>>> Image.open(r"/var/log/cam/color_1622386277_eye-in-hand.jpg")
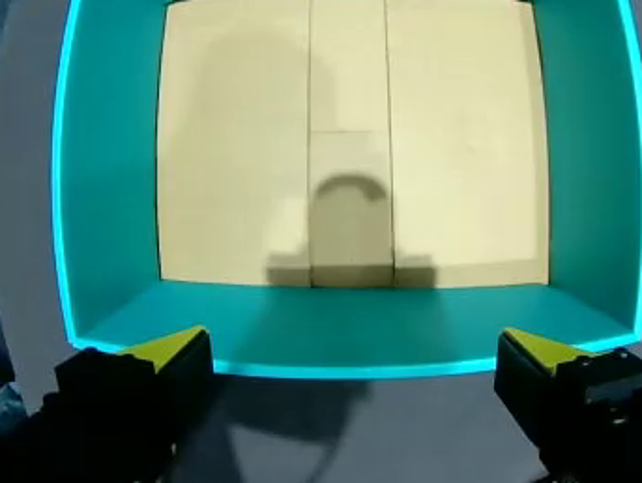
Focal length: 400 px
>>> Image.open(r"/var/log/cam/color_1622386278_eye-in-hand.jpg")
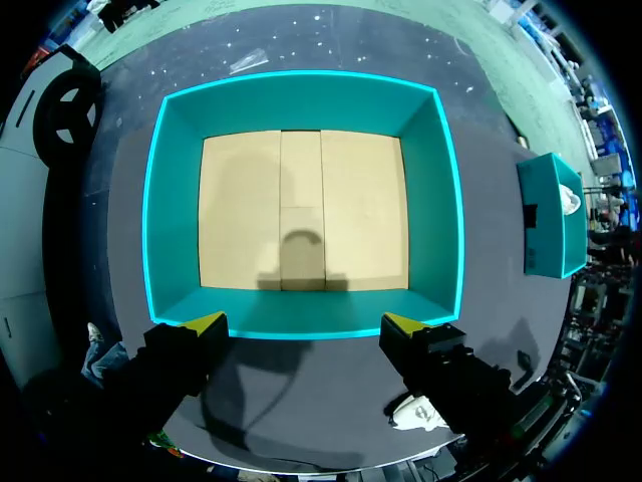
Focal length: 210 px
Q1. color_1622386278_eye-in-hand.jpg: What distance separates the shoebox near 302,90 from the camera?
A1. The depth is 226 millimetres.

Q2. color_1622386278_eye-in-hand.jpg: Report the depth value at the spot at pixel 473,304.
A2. 345 millimetres or so.

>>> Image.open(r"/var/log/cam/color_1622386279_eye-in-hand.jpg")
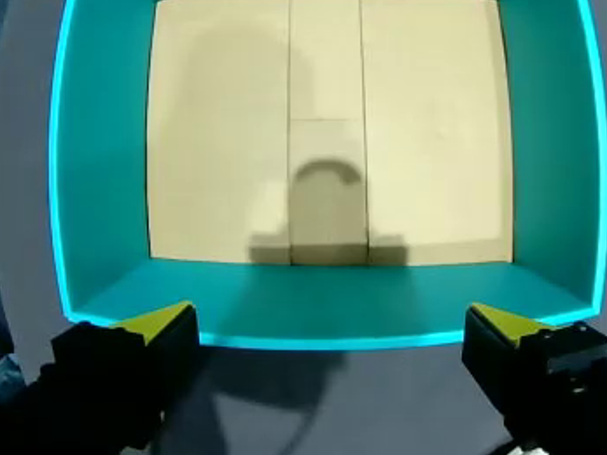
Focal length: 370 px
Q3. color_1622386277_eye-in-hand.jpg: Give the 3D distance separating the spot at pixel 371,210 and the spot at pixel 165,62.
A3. That's roughly 236 millimetres.

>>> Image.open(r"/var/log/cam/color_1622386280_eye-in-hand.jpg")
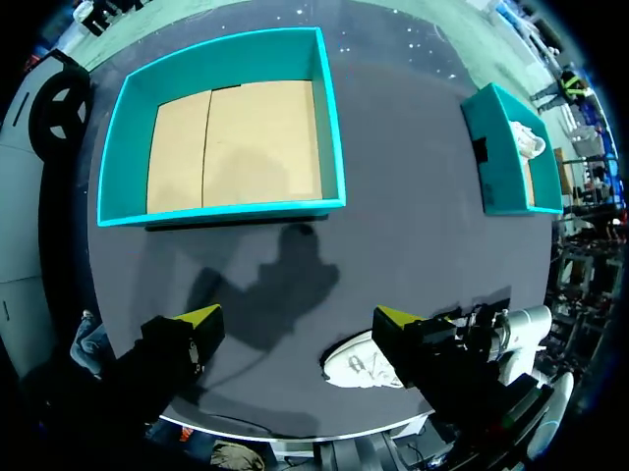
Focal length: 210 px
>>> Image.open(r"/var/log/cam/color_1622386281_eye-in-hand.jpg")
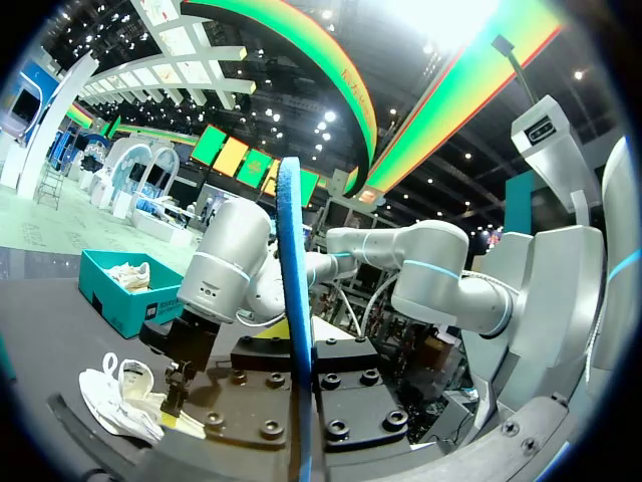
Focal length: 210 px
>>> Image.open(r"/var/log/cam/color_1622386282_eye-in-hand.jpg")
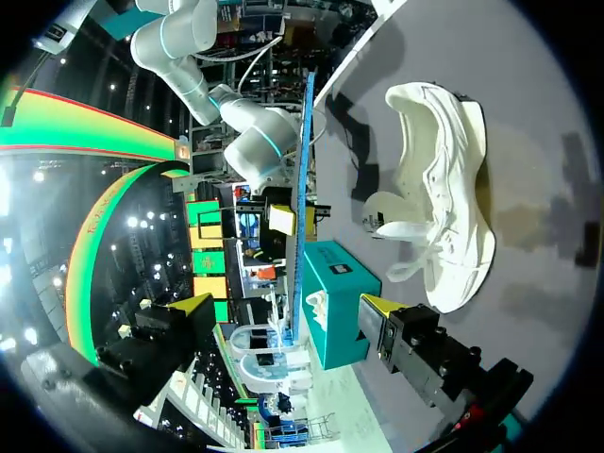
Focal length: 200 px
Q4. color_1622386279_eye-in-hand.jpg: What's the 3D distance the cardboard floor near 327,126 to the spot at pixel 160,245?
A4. Roughly 199 millimetres.

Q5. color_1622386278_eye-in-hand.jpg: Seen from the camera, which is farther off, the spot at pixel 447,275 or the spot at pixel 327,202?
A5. The spot at pixel 327,202 is the more distant one.

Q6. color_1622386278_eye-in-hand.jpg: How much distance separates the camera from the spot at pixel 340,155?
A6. I'd estimate 327 millimetres.

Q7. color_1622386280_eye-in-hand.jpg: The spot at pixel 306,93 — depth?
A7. Maybe 338 millimetres.

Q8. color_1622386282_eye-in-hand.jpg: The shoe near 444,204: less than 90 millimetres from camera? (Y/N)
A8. N.

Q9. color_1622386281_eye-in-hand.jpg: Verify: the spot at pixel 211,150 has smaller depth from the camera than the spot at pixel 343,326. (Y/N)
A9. N.

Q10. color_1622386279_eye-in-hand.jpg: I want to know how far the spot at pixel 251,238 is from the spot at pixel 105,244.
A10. Roughly 131 millimetres.

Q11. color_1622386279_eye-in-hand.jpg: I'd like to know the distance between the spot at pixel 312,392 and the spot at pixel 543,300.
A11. Just about 245 millimetres.

